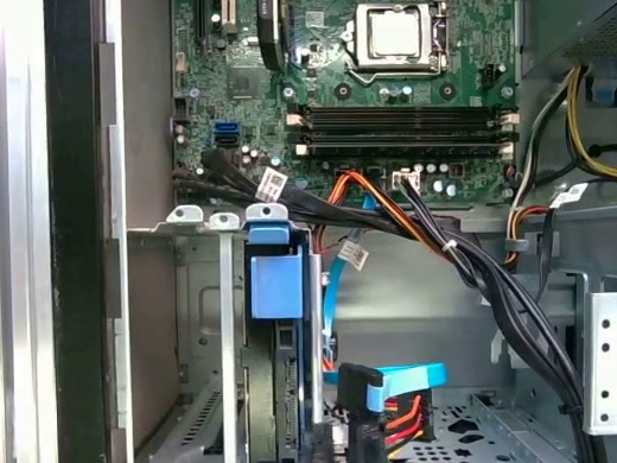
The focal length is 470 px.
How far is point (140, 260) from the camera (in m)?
0.269
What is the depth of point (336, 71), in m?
0.331
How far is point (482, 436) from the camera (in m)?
0.295
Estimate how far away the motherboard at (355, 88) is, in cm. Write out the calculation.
Actual size: about 24.2 cm
Edges: (175, 88), (515, 88)
Apparent size = 515 - 175 = 340 px
Distance = focal length * actual size / apparent size = 470 * 24.2 / 340 = 33.5 cm
